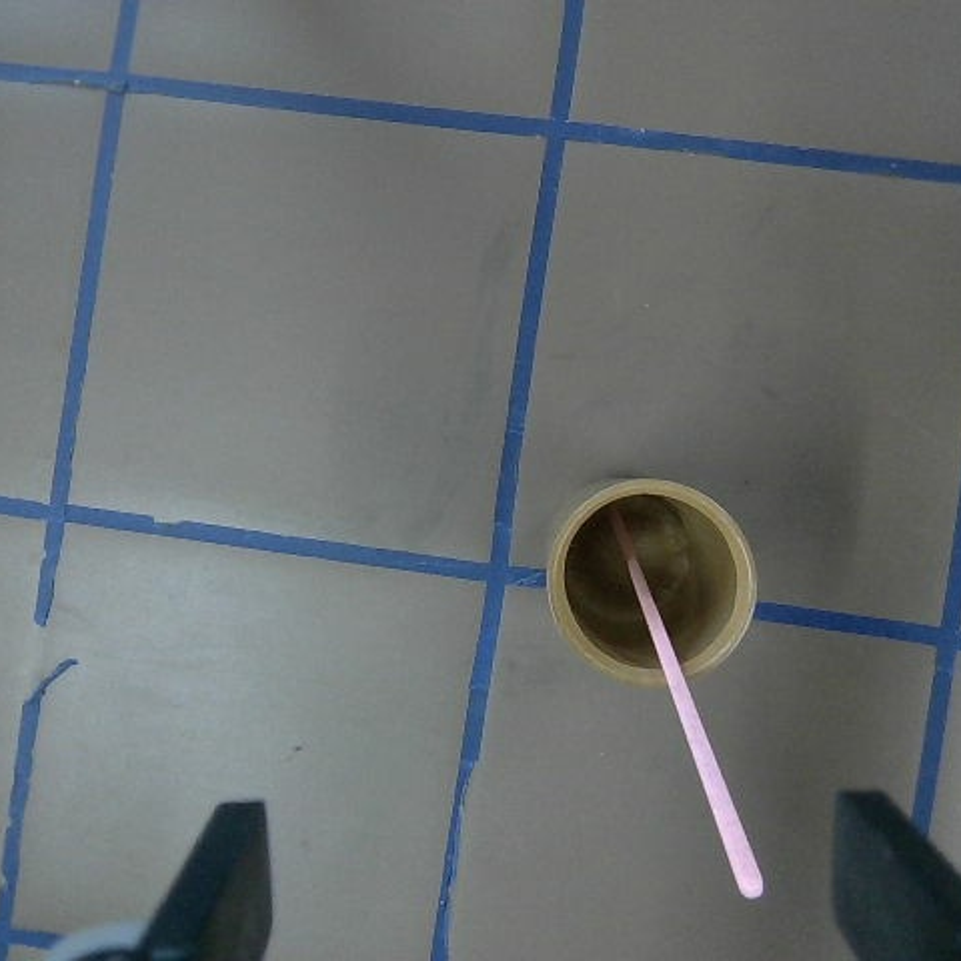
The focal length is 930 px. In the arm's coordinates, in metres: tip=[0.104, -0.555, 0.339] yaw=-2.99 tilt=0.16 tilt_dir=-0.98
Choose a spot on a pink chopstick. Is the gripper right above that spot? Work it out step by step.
Pink chopstick: at (737, 845)
Where the gripper would land: (545, 621)
Gap right in the picture ≈ 0.060 m
Gap up in the picture ≈ -0.052 m
Picture right, in the arm's axes = (cos(yaw), sin(yaw)) = (cos(-2.99), sin(-2.99)) = (-0.989, -0.151)
Picture up, in the arm's axes = (-sin(yaw), cos(yaw)) = (0.151, -0.989)
Move = gap right × picture right + gap up × picture up = 0.060 × (-0.989, -0.151) + (-0.052) × (0.151, -0.989) = (-0.067, 0.042) m
Goal = tip + move = (0.104, -0.555) + (-0.067, 0.042) = (0.037, -0.513) m
Distance to move = √((-0.067)² + 0.042²) = 0.079 m
Lined up (within 0.02 m)? 0.079 ≥ 0.02, so no
